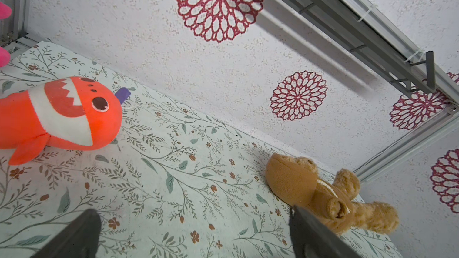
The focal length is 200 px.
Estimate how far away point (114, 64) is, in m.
0.52
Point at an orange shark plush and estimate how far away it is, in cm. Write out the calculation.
Position in the image: (65, 114)
Opposite edges: (26, 91), (32, 159)
Size in the image = sqrt((32 - 26)^2 + (159 - 91)^2) = 68 px
Actual size: about 7.9 cm
Distance from the camera = focal length * actual size / size in the image = 200 * 7.9 / 68 = 23.2 cm
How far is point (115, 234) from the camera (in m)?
0.27
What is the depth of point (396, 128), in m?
0.71
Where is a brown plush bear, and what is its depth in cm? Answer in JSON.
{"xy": [296, 185], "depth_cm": 45.0}
